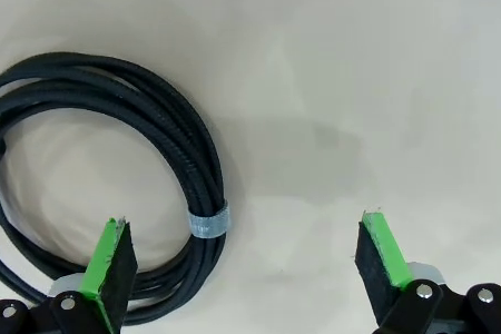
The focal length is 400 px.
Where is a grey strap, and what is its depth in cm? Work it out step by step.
Position in the image: (204, 227)
Edge pixels: (191, 228), (229, 216)
Apparent size = sqrt((229 - 191)^2 + (228 - 216)^2) = 40 px
Real size: about 1.7 cm
Depth = focal length * real size / apparent size = 400 * 1.7 / 40 = 17.0 cm
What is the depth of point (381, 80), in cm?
15.2
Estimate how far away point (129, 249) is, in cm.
13.3
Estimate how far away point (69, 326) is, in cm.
8.3
